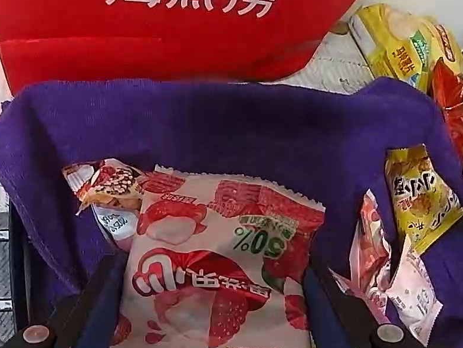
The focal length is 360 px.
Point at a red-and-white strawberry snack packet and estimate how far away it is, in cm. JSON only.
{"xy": [213, 310], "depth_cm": 10.1}
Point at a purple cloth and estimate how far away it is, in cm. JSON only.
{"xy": [321, 145], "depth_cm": 26.0}
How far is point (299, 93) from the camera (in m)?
0.242
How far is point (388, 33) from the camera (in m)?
0.315
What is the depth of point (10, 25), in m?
0.168
